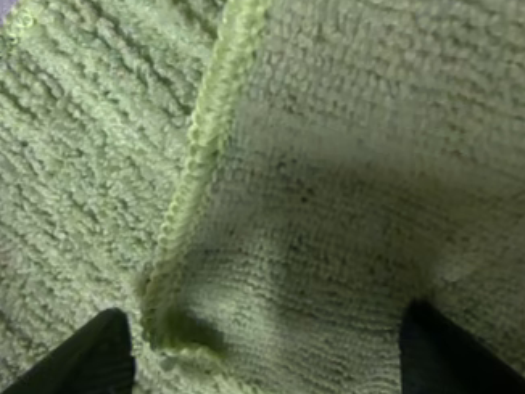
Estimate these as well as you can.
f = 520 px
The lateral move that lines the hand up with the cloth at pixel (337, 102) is 12 mm to the right.
